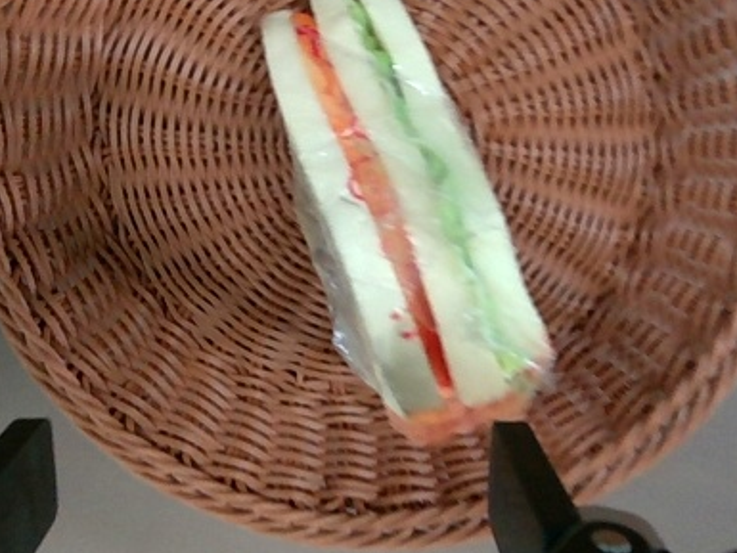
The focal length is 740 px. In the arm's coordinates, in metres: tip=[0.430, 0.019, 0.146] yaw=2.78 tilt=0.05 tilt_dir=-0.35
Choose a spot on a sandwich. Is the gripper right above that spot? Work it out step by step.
Sandwich: pixel (439, 328)
Where the gripper would land: (317, 270)
Error right in the image ≈ 0.039 m
Error up in the image ≈ 0.013 m (as if seen from straight overhead; perspective puts the point's pixel below the landing spot)
Image right, in the arm's axes = (cos(yaw), sin(yaw)) = (cos(2.78), sin(2.78)) = (-0.935, 0.354)
Image up, in the arm's axes = (-sin(yaw), cos(yaw)) = (-0.354, -0.935)
Move = error right × image right + error up × image up = 0.039 × (-0.935, 0.354) + 0.013 × (-0.354, -0.935) = (-0.041, 0.002) m
New position = tip + move = (0.430, 0.019) + (-0.041, 0.002) = (0.389, 0.021) m
Length of the move = √((-0.041)² + 0.002²) = 0.041 m
Lined up (within 0.02 m)? 0.041 ≥ 0.02, so no
